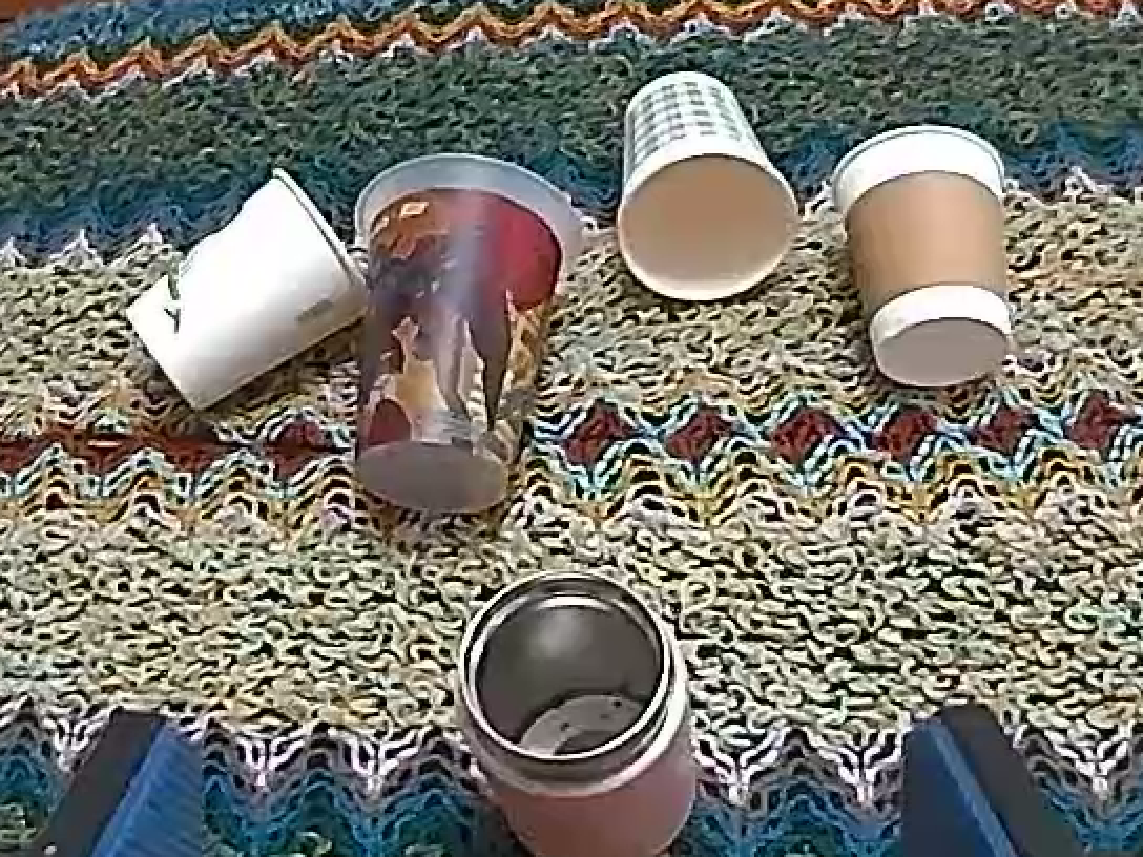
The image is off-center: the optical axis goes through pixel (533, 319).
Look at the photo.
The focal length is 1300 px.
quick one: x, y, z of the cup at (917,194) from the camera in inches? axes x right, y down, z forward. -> 5.4, -3.0, 18.8
